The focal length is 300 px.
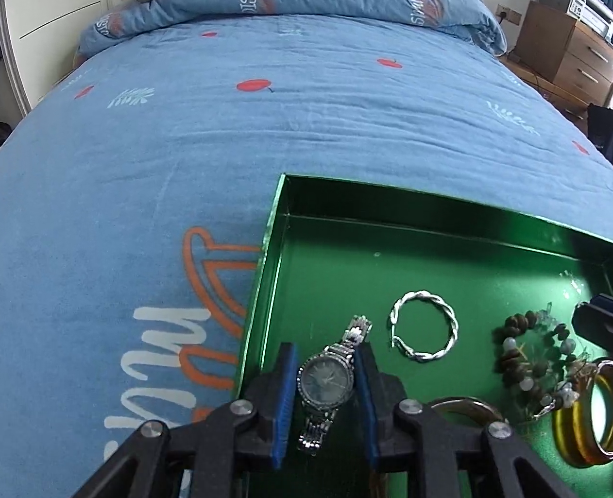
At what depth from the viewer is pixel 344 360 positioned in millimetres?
108

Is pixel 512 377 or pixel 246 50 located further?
pixel 246 50

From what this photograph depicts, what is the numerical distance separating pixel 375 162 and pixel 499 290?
0.456 ft

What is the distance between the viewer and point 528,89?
54.5cm

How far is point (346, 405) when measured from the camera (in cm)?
12.2

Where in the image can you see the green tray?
(276, 235)

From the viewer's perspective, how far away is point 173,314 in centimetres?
14.9

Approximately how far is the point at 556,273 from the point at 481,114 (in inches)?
10.76

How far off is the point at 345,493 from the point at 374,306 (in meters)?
0.097

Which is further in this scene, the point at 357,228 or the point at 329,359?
the point at 357,228

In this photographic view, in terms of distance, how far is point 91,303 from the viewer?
5.91 inches

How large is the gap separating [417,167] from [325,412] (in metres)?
0.207

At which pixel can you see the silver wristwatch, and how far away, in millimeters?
(327, 382), 102 millimeters

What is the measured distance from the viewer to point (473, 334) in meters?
0.144

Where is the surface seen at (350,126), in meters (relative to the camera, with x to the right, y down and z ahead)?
(0.041, -0.119, 0.269)

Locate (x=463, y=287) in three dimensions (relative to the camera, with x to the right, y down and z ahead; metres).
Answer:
(0.095, 0.022, 0.162)

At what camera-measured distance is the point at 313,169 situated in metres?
0.223

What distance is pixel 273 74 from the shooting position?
0.353 metres

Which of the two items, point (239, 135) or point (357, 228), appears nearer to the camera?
point (357, 228)
